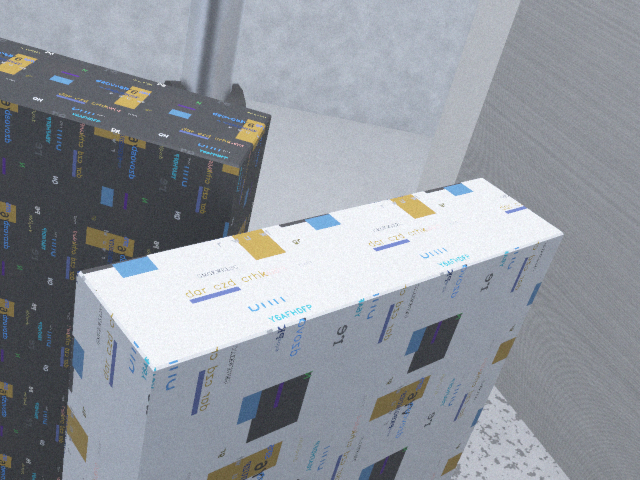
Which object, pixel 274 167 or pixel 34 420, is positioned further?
pixel 274 167

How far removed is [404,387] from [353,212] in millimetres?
80

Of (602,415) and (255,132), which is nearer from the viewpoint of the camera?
(255,132)

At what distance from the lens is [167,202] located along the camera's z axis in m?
0.31

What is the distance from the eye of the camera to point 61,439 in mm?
395

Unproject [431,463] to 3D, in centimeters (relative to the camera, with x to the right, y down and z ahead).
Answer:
(5.9, 11.8, 41.7)

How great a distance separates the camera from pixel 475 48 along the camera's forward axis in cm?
231.3

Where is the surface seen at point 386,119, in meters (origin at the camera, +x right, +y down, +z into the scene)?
(0.258, -0.467, 3.075)

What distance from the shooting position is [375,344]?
30.7 centimetres

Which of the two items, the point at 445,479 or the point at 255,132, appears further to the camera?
the point at 445,479

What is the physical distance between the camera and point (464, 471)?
0.61 m

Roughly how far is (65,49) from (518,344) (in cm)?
249.8

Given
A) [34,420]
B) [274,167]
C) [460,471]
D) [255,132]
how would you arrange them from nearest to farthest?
[255,132], [34,420], [460,471], [274,167]

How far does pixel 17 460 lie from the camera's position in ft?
1.34

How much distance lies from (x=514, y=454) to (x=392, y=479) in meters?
0.28

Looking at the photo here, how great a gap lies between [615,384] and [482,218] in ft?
1.43

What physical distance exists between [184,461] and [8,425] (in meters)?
0.17

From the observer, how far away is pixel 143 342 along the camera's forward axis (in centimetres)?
23.9

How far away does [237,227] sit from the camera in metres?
0.34

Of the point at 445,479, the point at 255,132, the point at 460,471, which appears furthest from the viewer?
the point at 460,471

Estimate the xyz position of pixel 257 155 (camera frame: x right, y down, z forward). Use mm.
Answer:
(-27, -36, 337)

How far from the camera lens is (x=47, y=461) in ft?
1.33

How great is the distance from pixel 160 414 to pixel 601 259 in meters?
0.57
